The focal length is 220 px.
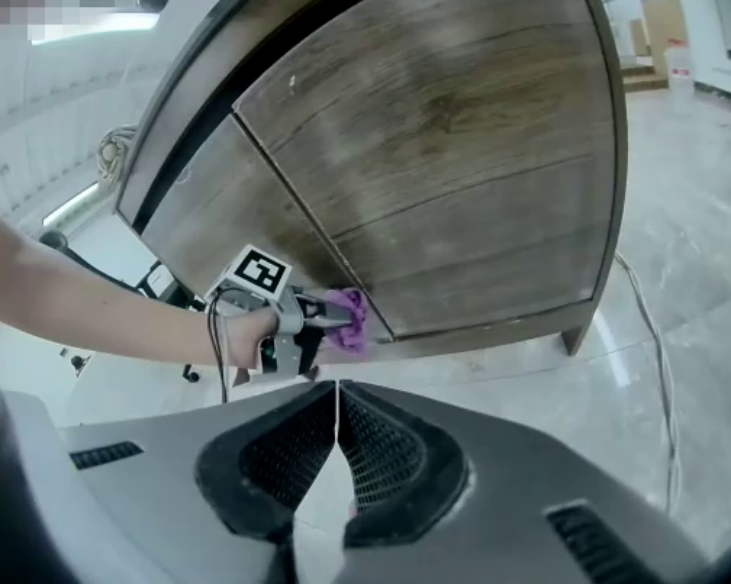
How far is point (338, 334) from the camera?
1.055 ft

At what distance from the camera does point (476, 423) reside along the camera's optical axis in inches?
2.80

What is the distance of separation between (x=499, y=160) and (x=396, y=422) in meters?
0.244

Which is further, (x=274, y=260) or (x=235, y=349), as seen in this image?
(x=274, y=260)

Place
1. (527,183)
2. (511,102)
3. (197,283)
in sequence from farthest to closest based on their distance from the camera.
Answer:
1. (197,283)
2. (527,183)
3. (511,102)

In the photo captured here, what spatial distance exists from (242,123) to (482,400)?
674 millimetres

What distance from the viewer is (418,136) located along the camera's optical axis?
18.4 cm

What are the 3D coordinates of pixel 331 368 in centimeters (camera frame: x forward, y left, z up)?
(73.9, 11.4, -26.8)

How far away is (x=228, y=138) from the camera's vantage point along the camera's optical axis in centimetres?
19.2

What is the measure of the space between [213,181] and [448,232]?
0.315 m

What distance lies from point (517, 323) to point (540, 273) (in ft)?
0.380

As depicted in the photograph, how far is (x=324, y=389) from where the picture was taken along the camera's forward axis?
9.9 cm

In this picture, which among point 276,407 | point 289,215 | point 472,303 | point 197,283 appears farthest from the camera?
point 197,283

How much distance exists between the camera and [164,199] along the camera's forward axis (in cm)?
25.5

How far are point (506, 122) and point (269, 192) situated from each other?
27.2 cm

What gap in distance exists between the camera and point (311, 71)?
0.473 feet

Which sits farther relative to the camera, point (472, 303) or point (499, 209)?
point (472, 303)

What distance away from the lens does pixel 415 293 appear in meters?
0.342

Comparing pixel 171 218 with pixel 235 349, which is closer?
pixel 235 349

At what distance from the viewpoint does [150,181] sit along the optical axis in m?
0.228

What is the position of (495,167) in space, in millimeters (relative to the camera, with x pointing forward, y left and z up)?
(193, -136, 124)

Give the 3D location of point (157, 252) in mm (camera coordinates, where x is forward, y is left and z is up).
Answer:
(351, 451, 80)

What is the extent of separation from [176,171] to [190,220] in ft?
0.286
